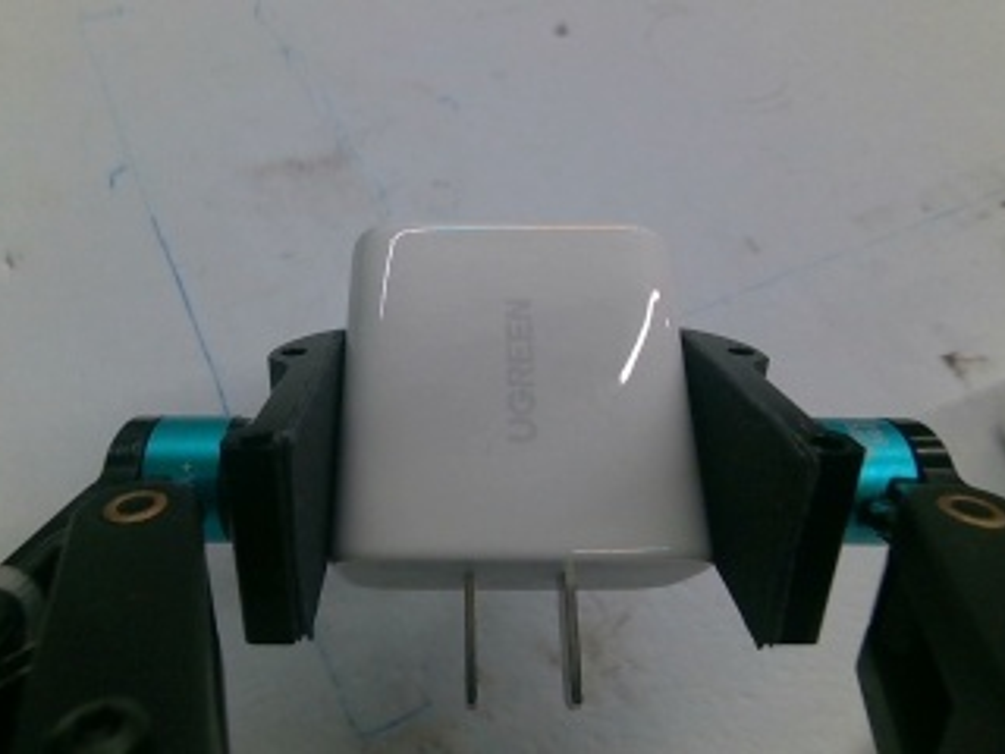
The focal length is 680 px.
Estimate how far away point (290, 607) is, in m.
0.077
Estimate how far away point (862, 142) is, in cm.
21.9
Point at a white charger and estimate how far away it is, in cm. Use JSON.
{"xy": [519, 469], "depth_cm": 8.9}
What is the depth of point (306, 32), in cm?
21.6
